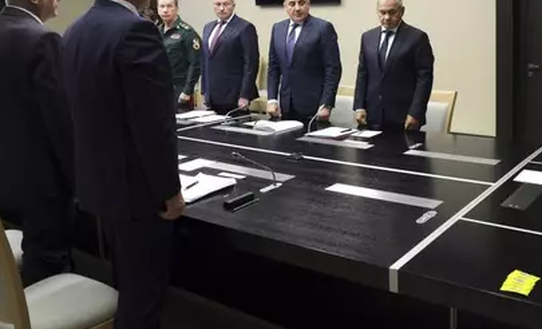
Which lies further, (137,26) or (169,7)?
(169,7)

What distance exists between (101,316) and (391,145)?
63.6 inches

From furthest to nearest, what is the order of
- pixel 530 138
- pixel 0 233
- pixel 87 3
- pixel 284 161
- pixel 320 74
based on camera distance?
pixel 87 3
pixel 530 138
pixel 320 74
pixel 284 161
pixel 0 233

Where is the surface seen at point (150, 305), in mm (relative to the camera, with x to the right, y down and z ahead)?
(-385, 451, 2017)

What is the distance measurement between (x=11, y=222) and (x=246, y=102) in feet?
5.68

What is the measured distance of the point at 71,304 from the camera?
2.08 metres

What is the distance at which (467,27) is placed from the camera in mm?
5473

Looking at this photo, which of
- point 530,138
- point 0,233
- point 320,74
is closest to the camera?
point 0,233

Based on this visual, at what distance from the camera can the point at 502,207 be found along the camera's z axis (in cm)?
204

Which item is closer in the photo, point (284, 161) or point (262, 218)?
point (262, 218)

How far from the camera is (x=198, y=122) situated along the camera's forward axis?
387cm

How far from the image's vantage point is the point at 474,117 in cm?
565

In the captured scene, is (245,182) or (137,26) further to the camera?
(245,182)

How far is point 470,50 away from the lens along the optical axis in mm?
5506

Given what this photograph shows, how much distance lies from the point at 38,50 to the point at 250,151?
1081 millimetres

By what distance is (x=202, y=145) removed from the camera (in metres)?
3.17

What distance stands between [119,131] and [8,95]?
70cm

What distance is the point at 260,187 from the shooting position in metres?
2.37

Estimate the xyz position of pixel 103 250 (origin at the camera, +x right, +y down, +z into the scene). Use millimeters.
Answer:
(-880, 453, 3315)

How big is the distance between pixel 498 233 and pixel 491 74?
398 cm

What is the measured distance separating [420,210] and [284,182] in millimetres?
595

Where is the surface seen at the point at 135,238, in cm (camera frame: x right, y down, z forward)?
(-42, 23, 195)

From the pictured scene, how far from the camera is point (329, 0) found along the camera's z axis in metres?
6.23
